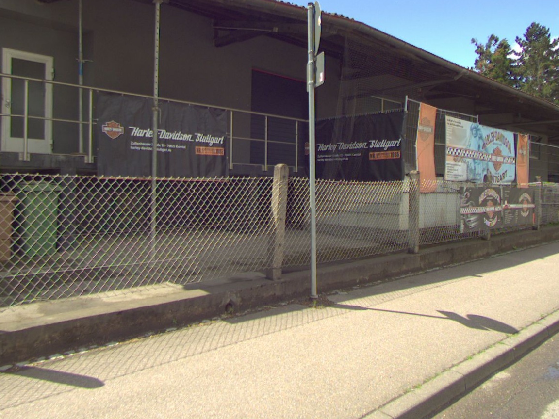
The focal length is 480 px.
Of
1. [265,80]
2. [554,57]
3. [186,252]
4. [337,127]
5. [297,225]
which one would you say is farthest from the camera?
[554,57]

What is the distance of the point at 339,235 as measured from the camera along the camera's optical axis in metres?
10.5

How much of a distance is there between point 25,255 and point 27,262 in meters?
0.54

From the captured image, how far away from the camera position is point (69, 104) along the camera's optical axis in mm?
9243

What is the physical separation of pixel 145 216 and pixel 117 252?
9.49 ft

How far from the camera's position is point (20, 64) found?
990 centimetres

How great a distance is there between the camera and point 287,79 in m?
13.5

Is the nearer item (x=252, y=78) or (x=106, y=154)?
(x=106, y=154)

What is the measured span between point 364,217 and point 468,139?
340cm

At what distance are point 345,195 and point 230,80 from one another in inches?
155

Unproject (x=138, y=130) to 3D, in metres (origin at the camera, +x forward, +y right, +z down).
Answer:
(8.02, -2.42, -1.30)

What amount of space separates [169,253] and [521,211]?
7810 millimetres

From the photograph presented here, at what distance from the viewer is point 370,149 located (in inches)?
395

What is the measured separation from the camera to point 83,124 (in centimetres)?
760

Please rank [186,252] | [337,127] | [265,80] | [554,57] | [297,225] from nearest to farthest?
[186,252] → [337,127] → [297,225] → [265,80] → [554,57]

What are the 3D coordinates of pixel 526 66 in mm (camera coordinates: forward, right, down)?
(64331, 31737, -17865)

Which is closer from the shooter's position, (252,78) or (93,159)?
(93,159)

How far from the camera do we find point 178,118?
28.2ft

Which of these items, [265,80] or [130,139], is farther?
[265,80]

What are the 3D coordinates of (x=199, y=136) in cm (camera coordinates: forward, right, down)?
(893, -151, -132)

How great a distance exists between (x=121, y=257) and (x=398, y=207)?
5441mm

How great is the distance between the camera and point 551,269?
27.3 ft

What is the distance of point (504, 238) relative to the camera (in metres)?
10.4
